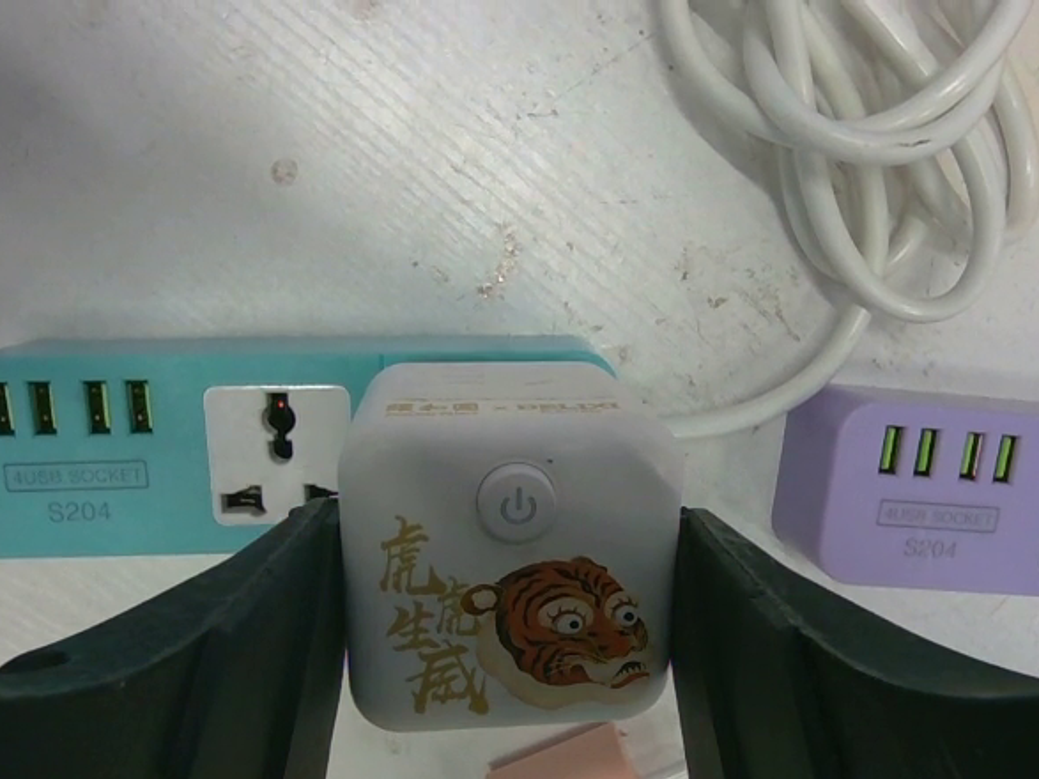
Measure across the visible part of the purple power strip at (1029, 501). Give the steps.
True size: about 5.1 cm
Opposite edges: (1023, 594), (1037, 405)
Size in the image = sqrt((1037 - 1023)^2 + (594 - 405)^2) = 190 px
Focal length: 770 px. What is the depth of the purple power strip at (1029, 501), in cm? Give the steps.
Distance = focal length * true size / size in the image = 770 * 5.1 / 190 = 20.7 cm
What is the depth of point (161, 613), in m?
0.089
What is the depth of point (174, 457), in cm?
18.1
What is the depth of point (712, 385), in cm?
21.8
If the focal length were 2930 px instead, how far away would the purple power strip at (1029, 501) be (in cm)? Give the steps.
Distance = focal length * true size / size in the image = 2930 * 5.1 / 190 = 78.6 cm
